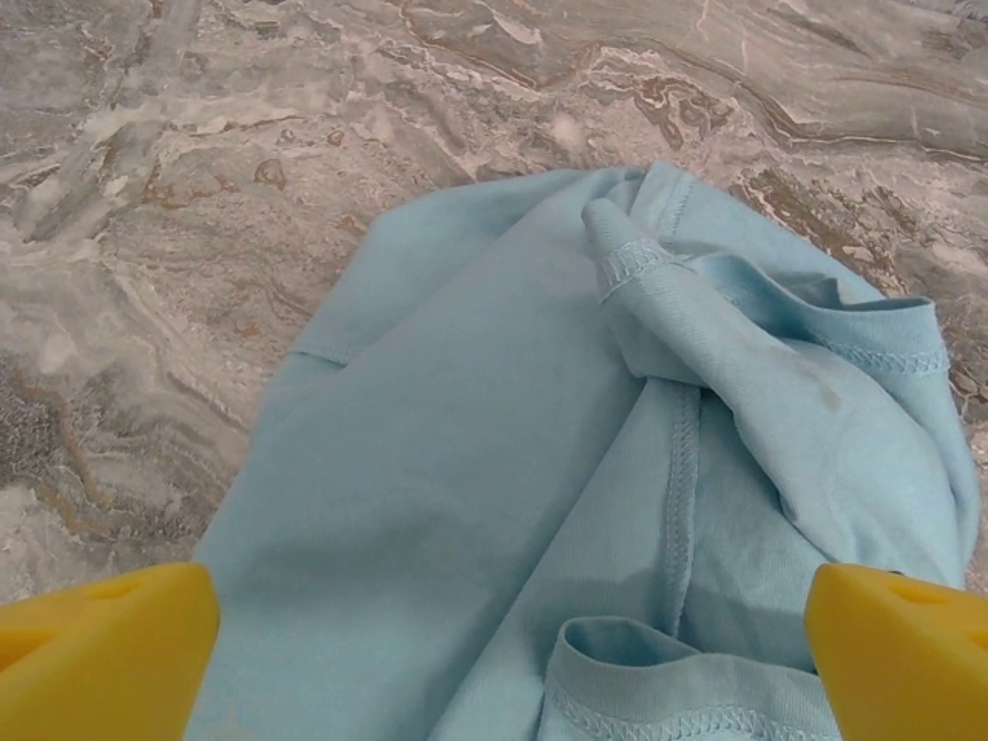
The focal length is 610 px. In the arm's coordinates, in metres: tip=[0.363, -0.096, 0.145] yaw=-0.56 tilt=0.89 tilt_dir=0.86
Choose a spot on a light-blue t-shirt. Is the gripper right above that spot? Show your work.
Light-blue t-shirt: at (578, 425)
Spot straight below the gripper: (458, 618)
Offset right in the image: about 0.032 m
Offset up in the image: about 0.053 m
Image right, in the arm's axes = (cos(yaw), sin(yaw)) = (cos(-0.56), sin(-0.56)) = (0.847, -0.531)
Image up, in the arm's axes = (-sin(yaw), cos(yaw)) = (0.531, 0.847)
Move = offset right * image right + offset up * image up = 0.032 * (0.847, -0.531) + 0.053 * (0.531, 0.847) = (0.055, 0.028) m
Goal = tip + move = (0.363, -0.096) + (0.055, 0.028) = (0.418, -0.068) m
Distance to move = sqrt(0.055^2 + 0.028^2) = 0.062 m
Lined up (within 0.02 m)? 0.062 >= 0.02, so no
